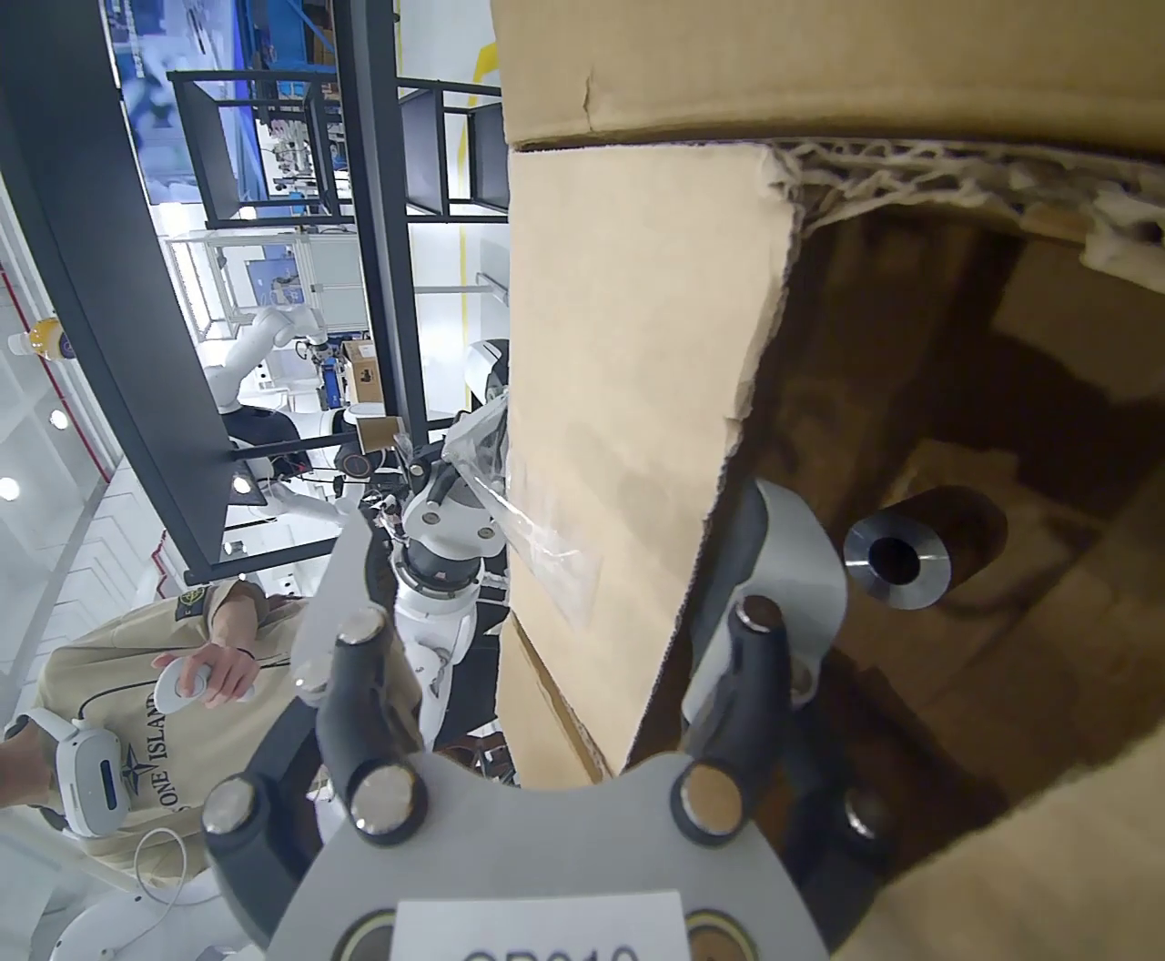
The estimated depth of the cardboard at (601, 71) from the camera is 8.8cm.
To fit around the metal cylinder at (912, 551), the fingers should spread 3.3cm.
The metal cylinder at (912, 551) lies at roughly 16.0cm from the camera.
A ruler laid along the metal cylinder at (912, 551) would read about 6.3cm.
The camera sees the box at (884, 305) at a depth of 18.3cm.
